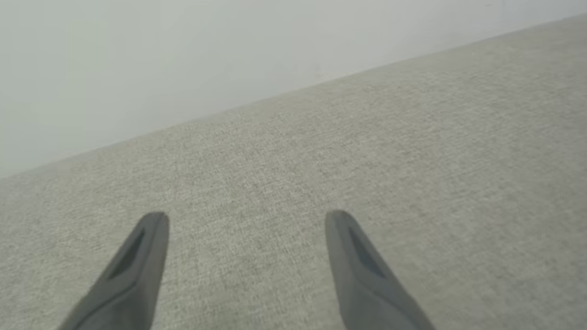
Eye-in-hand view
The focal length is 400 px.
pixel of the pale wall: (70, 38)
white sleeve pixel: not found
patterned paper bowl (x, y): no patterned paper bowl in this image
